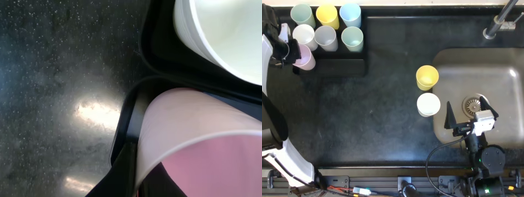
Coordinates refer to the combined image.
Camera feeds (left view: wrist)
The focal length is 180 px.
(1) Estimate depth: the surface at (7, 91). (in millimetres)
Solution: Looks like 161 millimetres.
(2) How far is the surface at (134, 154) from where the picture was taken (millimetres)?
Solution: Close to 84 millimetres.
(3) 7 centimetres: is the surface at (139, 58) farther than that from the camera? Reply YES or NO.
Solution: YES
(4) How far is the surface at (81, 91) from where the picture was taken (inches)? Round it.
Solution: Approximately 6 inches.
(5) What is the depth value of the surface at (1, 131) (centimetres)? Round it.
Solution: It's roughly 17 centimetres from the lens.
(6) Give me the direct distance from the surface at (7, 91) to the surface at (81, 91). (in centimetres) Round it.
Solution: 7 centimetres or so.
